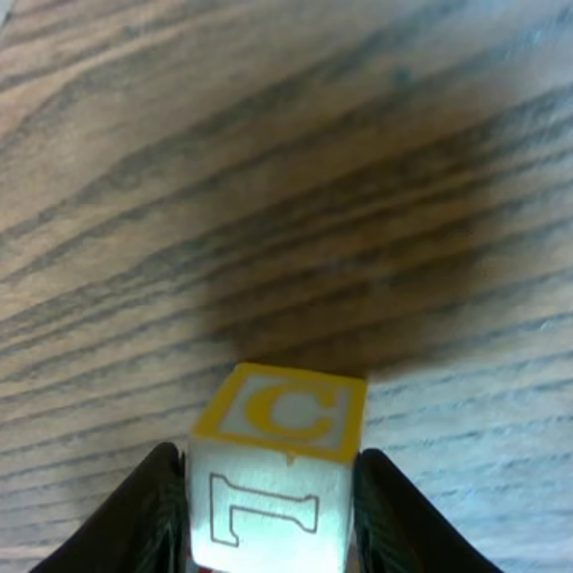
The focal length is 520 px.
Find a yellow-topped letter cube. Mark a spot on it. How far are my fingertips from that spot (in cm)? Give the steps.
Where the fingertips would meet: at (280, 473), depth: about 9.5 cm
Yellow-topped letter cube: at (277, 428), depth: about 9.0 cm
Ahead = object depth - fingertip depth = 9.0 - 9.5 = -0.5 cm
Right of the fingertips: about 0.0 cm
Down from the fingertips: about -1.0 cm
Total distance = sqrt(ahead^2 + right^2 + down^2) = sqrt((-0.5)^2 + 0.0^2 + (-1.0)^2) = 1.1 cm
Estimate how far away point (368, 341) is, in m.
0.11
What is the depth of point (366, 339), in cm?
11.0
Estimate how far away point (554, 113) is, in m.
0.09
